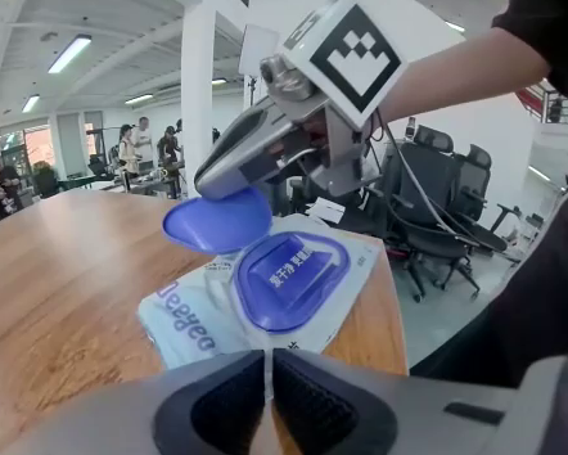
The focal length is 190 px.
Point [220, 118] sits deeper in the scene than point [414, 207], by 2.02 m.
For point [431, 175] versus point [283, 369], the deeper object is point [431, 175].
When point [428, 235] and point [366, 345] are compared by distance to the camera, the closer is point [366, 345].
Point [307, 307] lies at roughly 0.12 m from the camera.
